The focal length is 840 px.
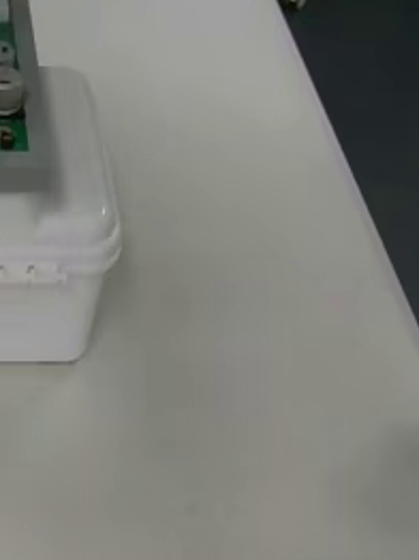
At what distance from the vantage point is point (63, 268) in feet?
1.371

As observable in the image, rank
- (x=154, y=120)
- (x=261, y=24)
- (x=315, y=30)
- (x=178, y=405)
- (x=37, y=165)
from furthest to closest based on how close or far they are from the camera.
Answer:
1. (x=315, y=30)
2. (x=261, y=24)
3. (x=154, y=120)
4. (x=178, y=405)
5. (x=37, y=165)

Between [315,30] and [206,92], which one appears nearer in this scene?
[206,92]

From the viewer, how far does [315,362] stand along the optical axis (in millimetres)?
541

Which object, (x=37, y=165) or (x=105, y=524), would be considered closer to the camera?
(x=37, y=165)

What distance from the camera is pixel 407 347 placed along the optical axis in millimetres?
571

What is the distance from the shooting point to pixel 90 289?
17.35 inches

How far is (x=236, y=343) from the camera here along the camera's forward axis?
1.765ft

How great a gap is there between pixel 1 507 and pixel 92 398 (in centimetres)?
9.0

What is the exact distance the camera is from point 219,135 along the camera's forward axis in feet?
2.279

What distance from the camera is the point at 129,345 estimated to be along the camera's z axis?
51.6 centimetres

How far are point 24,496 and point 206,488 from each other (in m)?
0.100

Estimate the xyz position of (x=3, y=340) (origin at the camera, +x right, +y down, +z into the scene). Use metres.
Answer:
(-0.113, 0.033, 0.456)

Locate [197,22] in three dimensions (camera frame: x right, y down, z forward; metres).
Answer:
(-0.013, -0.233, 0.815)

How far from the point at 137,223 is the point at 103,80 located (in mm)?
174

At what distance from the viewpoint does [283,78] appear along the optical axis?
2.557 feet

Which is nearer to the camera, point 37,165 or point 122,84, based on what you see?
point 37,165

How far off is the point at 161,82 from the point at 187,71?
0.031 m

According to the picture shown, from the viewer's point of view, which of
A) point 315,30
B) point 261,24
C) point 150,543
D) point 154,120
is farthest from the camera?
point 315,30

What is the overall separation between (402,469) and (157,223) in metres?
0.238

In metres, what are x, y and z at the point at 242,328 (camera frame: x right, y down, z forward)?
(0.021, 0.032, 0.549)

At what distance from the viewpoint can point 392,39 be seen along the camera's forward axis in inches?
96.44

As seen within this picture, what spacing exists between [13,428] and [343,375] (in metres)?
0.212
